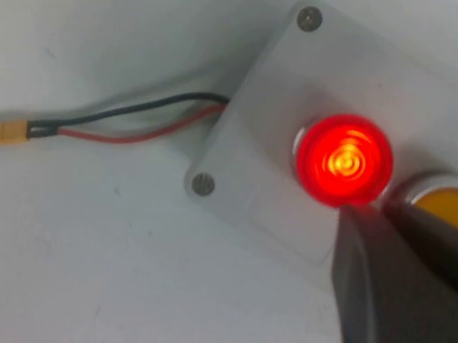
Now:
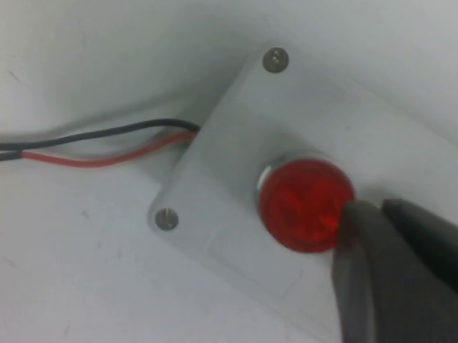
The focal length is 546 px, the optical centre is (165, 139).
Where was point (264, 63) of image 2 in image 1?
[298, 22]
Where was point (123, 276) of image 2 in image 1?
[158, 249]
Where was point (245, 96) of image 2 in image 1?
[279, 59]
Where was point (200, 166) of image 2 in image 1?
[235, 130]
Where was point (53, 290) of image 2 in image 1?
[89, 264]
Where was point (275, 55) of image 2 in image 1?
[308, 15]
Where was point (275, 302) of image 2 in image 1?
[311, 264]
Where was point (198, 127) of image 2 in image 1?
[228, 98]
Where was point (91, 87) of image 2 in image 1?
[123, 64]
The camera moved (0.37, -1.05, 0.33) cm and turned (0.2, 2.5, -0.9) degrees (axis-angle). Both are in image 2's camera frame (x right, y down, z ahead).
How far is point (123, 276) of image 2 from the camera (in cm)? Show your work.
Match in image 1: (158, 249)
Lens distortion: small
Corrected for the turn = (158, 249) rotated by (-0.2, -2.5, 0.9) degrees = (132, 251)
Disparity in y = 251 - 276 = -25 px
Pixels from centre = 251 - 139 = 112 px
Depth = (focal length · move down - pixels from centre · move ahead) / disparity = (546 · (-1.05) - 112 · 0.33) / (-25) = (-573.3 - 36.96) / (-25) = -610.26 / (-25) = 24.4 cm
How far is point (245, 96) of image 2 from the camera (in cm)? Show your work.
Match in image 1: (279, 59)
Lens distortion: small
Corrected for the turn = (279, 59) rotated by (-0.2, -2.5, 0.9) degrees = (256, 63)
Disparity in y = 63 - 96 = -33 px
Pixels from centre = 63 - 139 = -76 px
Depth = (focal length · move down - pixels from centre · move ahead) / disparity = (546 · (-1.05) - (-76) · 0.33) / (-33) = (-573.3 - (-25.08)) / (-33) = -548.22 / (-33) = 16.6 cm
